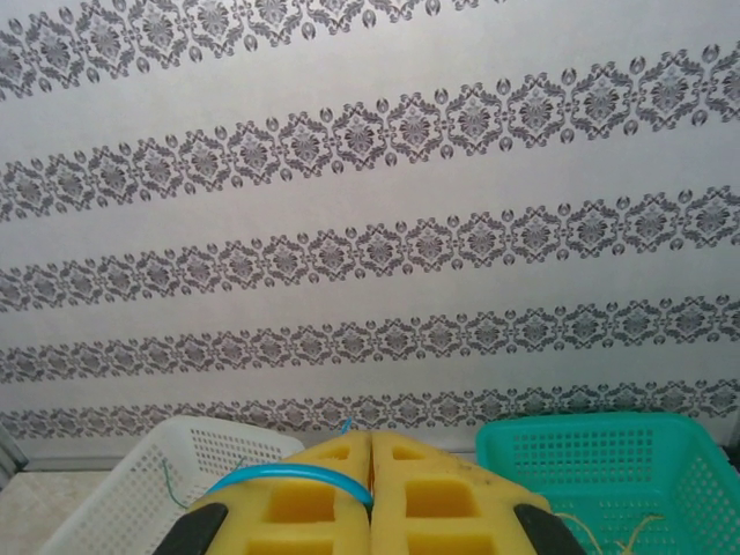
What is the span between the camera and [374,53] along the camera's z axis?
43.6cm

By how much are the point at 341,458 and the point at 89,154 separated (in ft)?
1.889

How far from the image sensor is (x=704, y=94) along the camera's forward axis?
0.418m

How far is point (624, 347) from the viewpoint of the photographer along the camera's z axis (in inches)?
22.52

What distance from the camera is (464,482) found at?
70 millimetres

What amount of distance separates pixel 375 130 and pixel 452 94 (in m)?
0.085

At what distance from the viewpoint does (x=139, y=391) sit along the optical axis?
72.1 centimetres

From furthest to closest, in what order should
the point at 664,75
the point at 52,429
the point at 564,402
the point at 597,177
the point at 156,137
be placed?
the point at 52,429
the point at 564,402
the point at 156,137
the point at 597,177
the point at 664,75

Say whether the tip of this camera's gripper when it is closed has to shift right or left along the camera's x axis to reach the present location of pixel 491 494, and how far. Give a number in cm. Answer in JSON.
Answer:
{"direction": "right", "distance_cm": 1.7}

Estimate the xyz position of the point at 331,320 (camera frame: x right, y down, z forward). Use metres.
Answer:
(-0.052, 0.051, 0.604)

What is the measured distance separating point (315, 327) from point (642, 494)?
1.537 feet

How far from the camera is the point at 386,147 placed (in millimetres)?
480

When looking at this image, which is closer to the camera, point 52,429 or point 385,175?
point 385,175

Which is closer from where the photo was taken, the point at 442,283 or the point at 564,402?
the point at 442,283

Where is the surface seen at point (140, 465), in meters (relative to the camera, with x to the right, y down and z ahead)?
(-0.330, 0.263, 0.647)

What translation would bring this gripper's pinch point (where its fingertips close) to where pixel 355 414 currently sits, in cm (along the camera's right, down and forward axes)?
(-2.3, 16.5, 59.5)

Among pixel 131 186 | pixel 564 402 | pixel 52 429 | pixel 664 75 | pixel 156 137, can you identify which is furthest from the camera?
pixel 52 429

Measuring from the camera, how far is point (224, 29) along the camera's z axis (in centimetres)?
44.0

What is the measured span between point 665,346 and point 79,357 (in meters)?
0.832

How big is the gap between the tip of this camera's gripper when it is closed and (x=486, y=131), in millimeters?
428

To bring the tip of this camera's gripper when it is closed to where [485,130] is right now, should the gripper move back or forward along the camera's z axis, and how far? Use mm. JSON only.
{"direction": "forward", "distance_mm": 365}

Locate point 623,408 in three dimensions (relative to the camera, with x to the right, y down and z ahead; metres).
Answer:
(0.350, 0.175, 0.623)

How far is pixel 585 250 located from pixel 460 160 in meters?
0.178

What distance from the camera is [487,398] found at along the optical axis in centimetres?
64.2

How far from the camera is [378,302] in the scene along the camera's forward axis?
1.905 ft

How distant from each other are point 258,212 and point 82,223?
9.30 inches

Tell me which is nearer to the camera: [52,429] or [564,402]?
[564,402]
